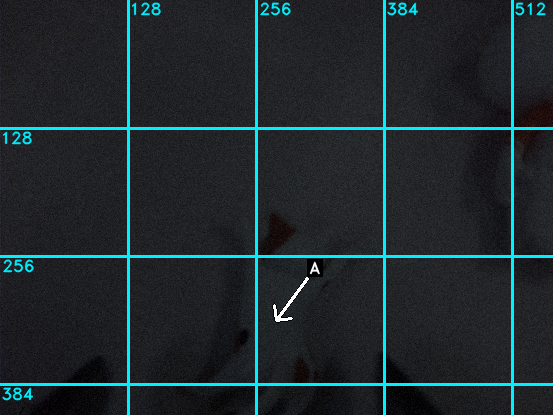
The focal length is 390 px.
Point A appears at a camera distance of 10.8 centimetres.
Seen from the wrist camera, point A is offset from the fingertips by 0.7 centimetres right.
